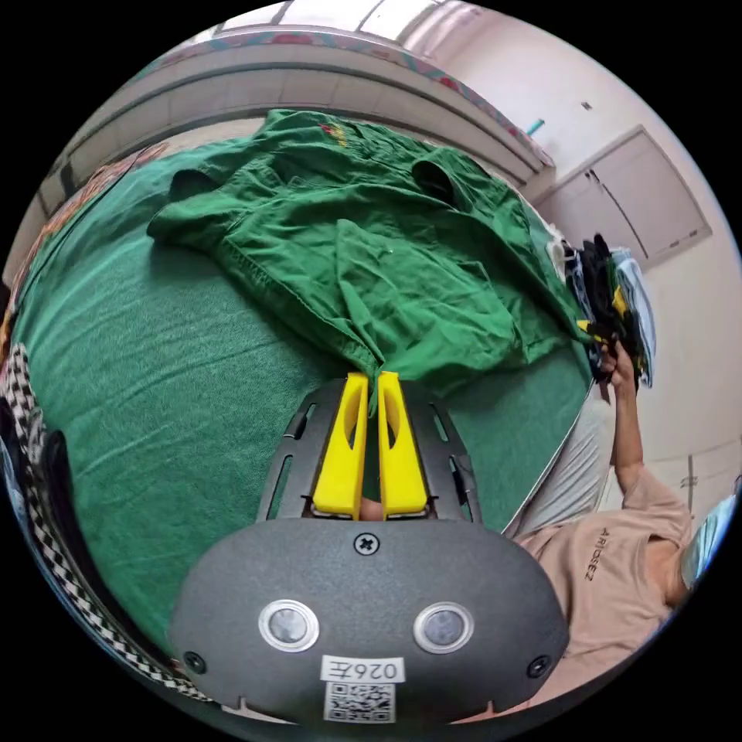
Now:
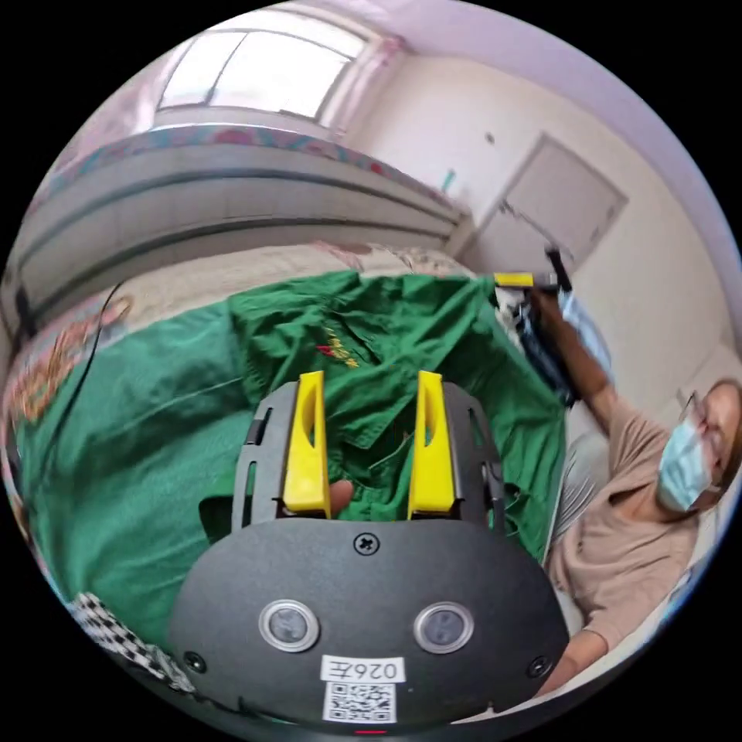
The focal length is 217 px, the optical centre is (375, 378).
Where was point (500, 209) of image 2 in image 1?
[585, 174]
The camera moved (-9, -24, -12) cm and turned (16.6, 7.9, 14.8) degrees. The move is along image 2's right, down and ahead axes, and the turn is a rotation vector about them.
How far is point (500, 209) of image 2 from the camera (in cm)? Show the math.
Match in image 1: (585, 174)
Lens distortion: too large to triangulate
Depth by eye ~ 243.9 cm
